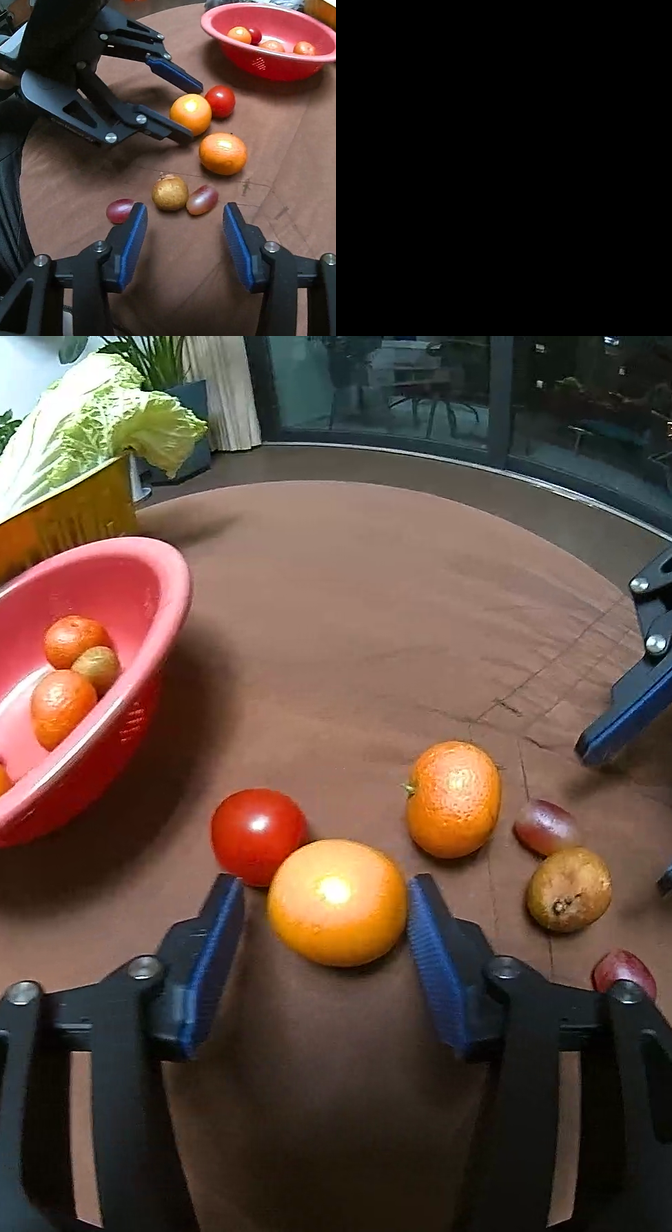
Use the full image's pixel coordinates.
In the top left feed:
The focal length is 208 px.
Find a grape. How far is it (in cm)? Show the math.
Pixel: (202, 199)
Edge pixels: (187, 211), (216, 191)
Apparent size = sqrt((216 - 187)**2 + (211 - 191)**2) = 35 px
True size ~ 2.6 cm
Distance = focal length * true size / apparent size = 208 * 2.6 / 35 = 15.5 cm
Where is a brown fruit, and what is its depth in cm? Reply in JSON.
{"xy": [170, 193], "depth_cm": 13.9}
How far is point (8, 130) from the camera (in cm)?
23.5
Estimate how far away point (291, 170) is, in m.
0.162
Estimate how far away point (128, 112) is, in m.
0.142
